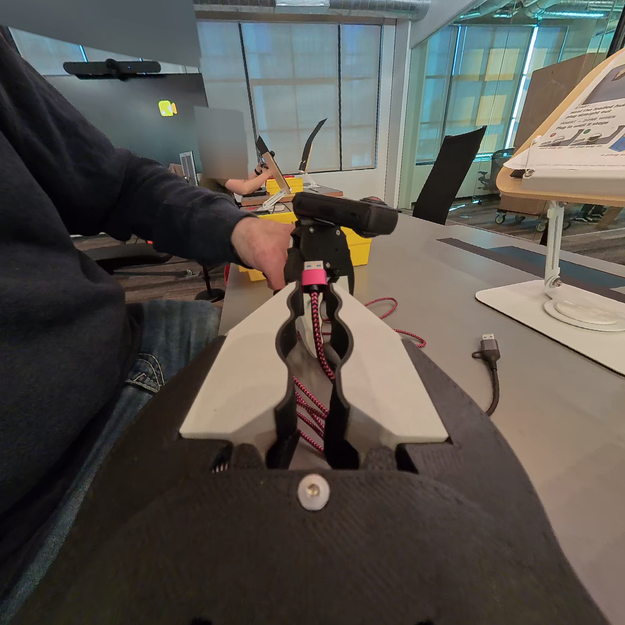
- Please verify whether the lens is less than 20 inches from pixel [47, 299]. Answer in JSON.
- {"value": true}
- If I'm looking through this camera, how far away is pixel [532, 125], in inches? Answer in JSON.
- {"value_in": 117.7}
- Distance of pixel [242, 93] relative to pixel [105, 174], in inches? Answer in JSON.
- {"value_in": 207.1}
- depth of pixel [553, 437]
Measure in inches. Answer in JSON.
- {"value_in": 8.3}
